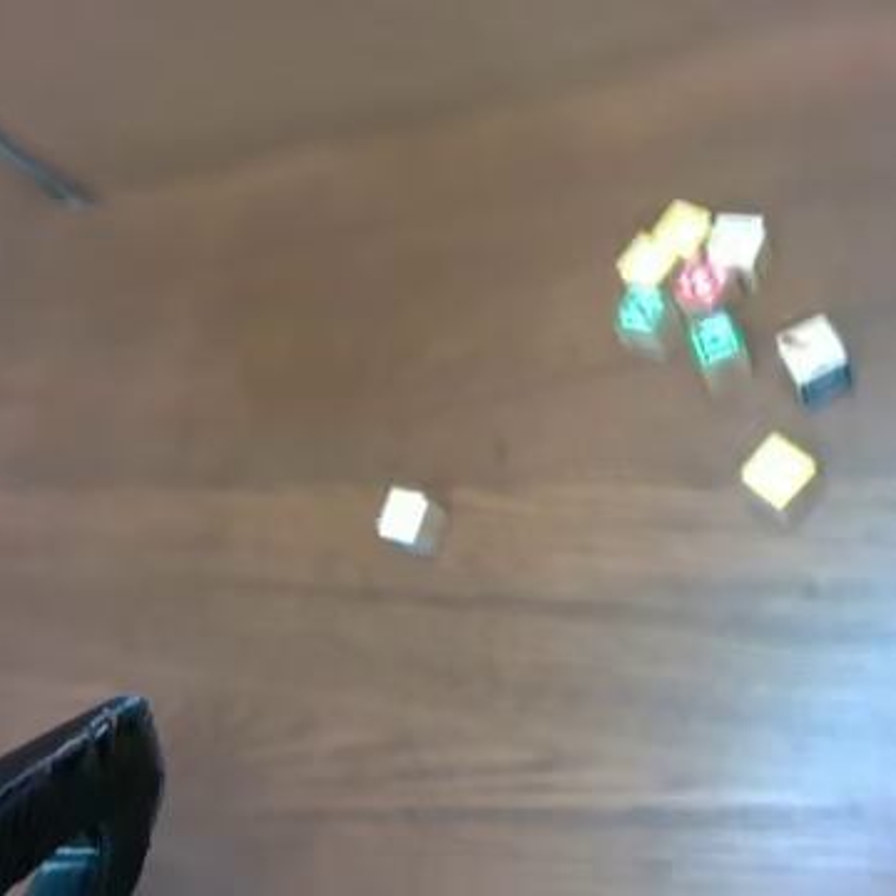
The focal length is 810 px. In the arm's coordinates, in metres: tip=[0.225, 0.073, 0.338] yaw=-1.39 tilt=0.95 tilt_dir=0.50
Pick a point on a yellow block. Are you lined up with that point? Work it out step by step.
Yellow block: at (782, 469)
Spot straight below the gripper: (840, 813)
Gap right in the picture ≈ -0.002 m
Gap up in the picture ≈ 0.166 m
Picture right, in the arm's axes = (cos(yaw), sin(yaw)) = (cos(-1.39), sin(-1.39)) = (0.180, -0.984)
Picture up, in the arm's axes = (-sin(yaw), cos(yaw)) = (0.984, 0.180)
Move = gap right × picture right + gap up × picture up = -0.002 × (0.180, -0.984) + 0.166 × (0.984, 0.180) = (0.163, 0.032) m
Goal = tip + move = (0.225, 0.073) + (0.163, 0.032) = (0.388, 0.105) m
Length of the move = √(0.163² + 0.032²) = 0.166 m
Lined up (within 0.02 m)? 0.166 ≥ 0.02, so no
